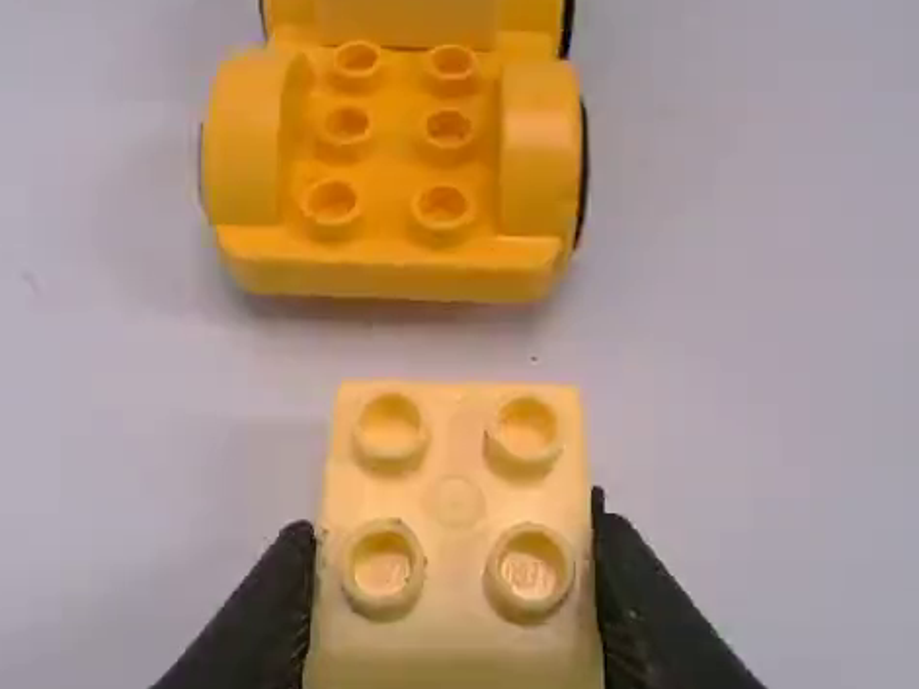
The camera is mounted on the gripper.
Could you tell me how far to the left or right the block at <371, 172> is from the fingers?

The sideways correction needed to align the end effector with the block at <371, 172> is 1.3 cm to the left.

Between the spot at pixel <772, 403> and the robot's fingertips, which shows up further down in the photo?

The robot's fingertips are further down in the photo.

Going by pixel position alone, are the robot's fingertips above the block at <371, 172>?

No.

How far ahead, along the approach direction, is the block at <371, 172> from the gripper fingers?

The fingertips would come level with the block at <371, 172> after a forward move of 4.3 cm.

